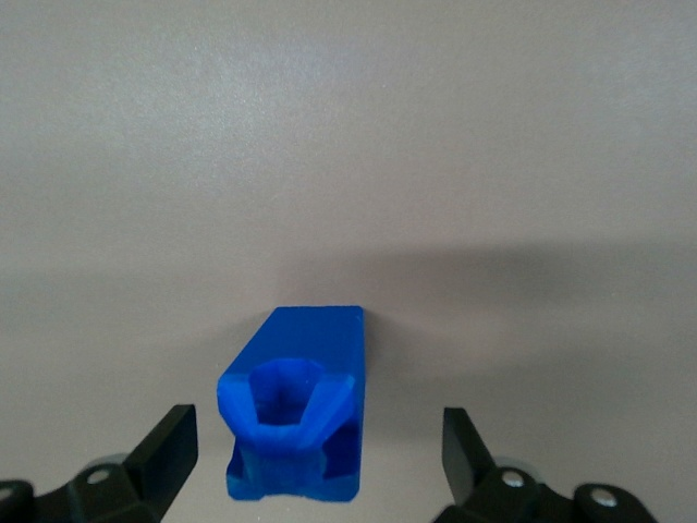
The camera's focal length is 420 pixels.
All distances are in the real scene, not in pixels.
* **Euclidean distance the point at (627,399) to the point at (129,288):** 264 millimetres
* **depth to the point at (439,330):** 213 millimetres
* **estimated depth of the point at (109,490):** 92 millimetres
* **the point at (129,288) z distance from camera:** 217 millimetres
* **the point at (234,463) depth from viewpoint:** 142 millimetres
